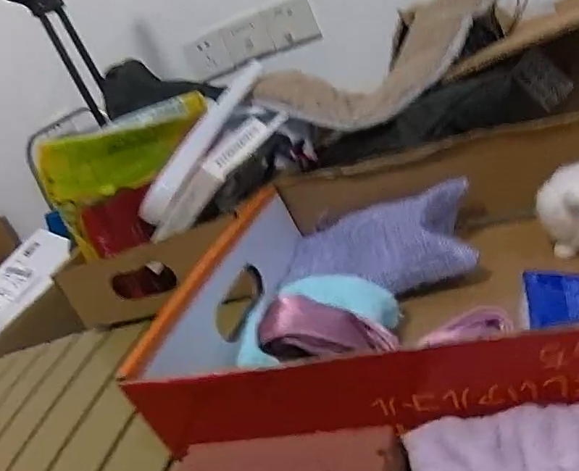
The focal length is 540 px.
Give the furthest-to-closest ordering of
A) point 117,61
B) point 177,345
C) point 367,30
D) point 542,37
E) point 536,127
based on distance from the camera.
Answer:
point 117,61
point 367,30
point 542,37
point 536,127
point 177,345

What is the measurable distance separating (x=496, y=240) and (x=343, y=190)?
4.62 inches

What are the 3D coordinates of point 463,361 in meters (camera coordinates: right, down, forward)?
(0.057, 0.040, 0.168)

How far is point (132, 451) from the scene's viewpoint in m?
0.307

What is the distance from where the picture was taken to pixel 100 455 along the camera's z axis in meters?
0.317

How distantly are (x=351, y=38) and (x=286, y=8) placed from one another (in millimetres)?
127

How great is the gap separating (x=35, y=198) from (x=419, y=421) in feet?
4.355

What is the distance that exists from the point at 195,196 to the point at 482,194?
8.28 inches

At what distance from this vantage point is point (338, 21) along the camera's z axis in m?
0.899

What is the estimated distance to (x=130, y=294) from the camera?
0.475 metres

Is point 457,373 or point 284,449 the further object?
point 284,449

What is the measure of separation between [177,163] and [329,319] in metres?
0.294

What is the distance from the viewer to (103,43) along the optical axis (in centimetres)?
104.8

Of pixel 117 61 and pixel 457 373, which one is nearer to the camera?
pixel 457 373

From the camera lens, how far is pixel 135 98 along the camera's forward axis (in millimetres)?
822

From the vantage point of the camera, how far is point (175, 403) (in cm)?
22.6

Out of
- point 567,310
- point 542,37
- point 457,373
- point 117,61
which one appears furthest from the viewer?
point 117,61

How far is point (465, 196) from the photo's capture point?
0.367 metres

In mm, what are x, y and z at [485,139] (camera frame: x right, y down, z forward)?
(129, -70, 348)

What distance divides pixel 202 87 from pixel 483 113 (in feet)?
1.793

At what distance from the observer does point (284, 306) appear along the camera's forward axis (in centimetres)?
21.8

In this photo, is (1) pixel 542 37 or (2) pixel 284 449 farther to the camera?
(1) pixel 542 37

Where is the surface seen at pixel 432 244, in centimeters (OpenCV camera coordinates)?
(8.3, 0.4, 30.9)
